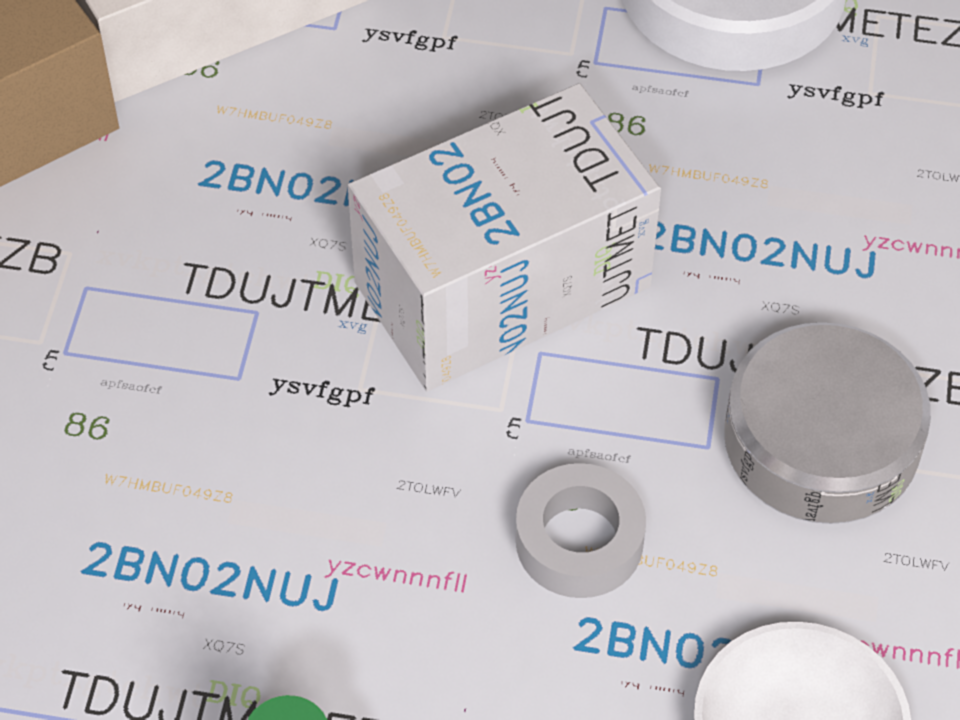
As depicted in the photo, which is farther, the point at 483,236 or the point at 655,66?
the point at 655,66

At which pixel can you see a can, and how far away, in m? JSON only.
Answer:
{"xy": [826, 422], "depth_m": 0.980}

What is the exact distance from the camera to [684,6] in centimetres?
110.9

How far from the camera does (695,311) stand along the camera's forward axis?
3.457ft

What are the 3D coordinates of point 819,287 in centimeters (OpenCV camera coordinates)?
(15.4, -3.3, 106.1)

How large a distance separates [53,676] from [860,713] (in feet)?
1.07

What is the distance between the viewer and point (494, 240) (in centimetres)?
98.3

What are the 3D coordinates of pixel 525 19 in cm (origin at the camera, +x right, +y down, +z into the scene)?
(2.2, -16.8, 115.1)

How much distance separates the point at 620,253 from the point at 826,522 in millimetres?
148

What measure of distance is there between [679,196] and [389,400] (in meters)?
0.17

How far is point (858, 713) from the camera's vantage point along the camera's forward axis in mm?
938

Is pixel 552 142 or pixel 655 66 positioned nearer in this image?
pixel 552 142

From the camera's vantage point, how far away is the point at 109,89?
1.09 meters

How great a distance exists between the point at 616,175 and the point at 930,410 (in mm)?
167

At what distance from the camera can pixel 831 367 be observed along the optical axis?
0.99 metres

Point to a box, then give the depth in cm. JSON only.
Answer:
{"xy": [503, 235], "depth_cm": 98.4}

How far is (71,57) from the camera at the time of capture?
1055mm

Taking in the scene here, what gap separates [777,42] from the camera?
3.656ft

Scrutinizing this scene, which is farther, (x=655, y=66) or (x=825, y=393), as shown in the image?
(x=655, y=66)
